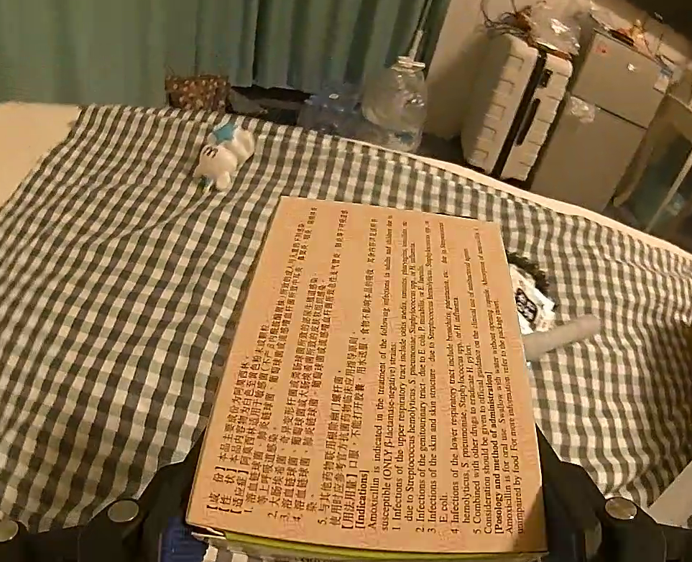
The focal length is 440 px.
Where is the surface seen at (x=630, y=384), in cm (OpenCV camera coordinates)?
(27.9, 9.9, 36.1)

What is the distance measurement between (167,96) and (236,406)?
1.676m

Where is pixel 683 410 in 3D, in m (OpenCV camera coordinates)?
(0.346, 0.129, 0.344)

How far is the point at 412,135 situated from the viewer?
158.9 cm

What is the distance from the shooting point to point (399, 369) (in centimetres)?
9.8

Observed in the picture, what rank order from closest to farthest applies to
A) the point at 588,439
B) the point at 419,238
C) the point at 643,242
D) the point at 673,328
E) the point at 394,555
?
the point at 394,555
the point at 419,238
the point at 588,439
the point at 673,328
the point at 643,242

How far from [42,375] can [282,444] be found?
29.4 cm

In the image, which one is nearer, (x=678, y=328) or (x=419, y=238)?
(x=419, y=238)

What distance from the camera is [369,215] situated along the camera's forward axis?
0.136m

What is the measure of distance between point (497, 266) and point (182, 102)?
1.686 m

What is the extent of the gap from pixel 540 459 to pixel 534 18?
5.959ft

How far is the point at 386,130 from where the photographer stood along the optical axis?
1.554 meters

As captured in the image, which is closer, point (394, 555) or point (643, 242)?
point (394, 555)

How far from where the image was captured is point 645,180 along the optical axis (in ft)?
5.908

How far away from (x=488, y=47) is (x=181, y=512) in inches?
78.13

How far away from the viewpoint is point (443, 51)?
5.868ft

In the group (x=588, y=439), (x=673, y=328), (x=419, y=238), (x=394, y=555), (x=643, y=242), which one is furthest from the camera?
(x=643, y=242)

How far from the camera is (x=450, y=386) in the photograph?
0.312 ft

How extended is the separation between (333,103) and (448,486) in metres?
1.693

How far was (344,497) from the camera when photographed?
78mm

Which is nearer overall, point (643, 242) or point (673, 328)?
point (673, 328)

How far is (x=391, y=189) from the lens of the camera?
1.572ft

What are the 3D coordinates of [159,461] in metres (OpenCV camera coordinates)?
(-0.126, 0.117, 0.259)
